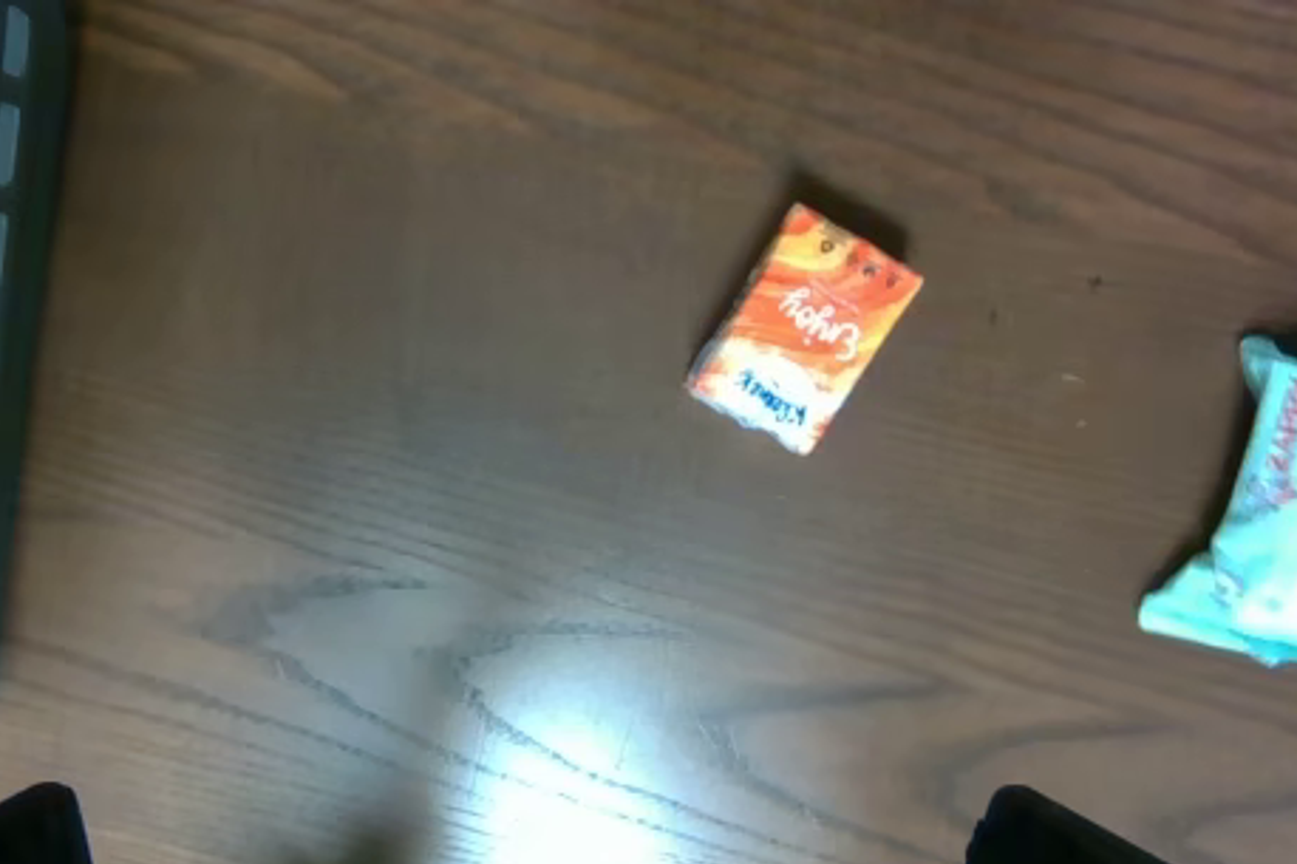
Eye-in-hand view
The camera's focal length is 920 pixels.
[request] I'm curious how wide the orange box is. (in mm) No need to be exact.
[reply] 48
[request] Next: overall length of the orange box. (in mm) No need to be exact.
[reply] 74
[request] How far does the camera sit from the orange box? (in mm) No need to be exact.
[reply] 320
